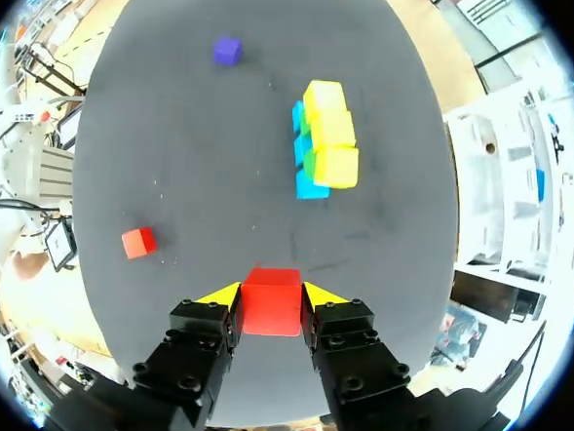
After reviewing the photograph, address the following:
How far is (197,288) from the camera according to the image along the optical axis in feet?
0.761

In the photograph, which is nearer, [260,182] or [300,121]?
[300,121]

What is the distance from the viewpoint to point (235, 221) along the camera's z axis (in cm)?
23.7

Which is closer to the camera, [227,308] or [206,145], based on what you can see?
[227,308]

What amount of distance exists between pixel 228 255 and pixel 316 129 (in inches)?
6.76

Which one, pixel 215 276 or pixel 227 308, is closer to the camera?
pixel 227 308

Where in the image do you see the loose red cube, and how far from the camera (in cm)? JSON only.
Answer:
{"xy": [138, 242], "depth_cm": 18.8}

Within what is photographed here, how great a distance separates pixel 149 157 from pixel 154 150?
1.1cm

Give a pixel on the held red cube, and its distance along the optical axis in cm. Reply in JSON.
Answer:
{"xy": [273, 311], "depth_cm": 9.1}

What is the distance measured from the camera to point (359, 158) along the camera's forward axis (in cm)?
26.2

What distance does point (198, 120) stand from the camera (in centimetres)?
22.2

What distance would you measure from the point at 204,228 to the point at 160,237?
6.1cm

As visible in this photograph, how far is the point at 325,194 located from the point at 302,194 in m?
0.026

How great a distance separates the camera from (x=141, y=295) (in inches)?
8.56

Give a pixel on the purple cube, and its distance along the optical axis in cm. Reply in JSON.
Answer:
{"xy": [228, 51], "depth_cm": 19.4}

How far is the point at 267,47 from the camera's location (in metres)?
0.231

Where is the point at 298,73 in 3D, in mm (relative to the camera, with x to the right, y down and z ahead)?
(18, -200, 242)

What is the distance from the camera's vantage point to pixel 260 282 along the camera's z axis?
0.314 ft

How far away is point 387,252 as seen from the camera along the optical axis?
0.277m

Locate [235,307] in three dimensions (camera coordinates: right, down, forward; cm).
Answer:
(-2.2, 4.0, 8.1)
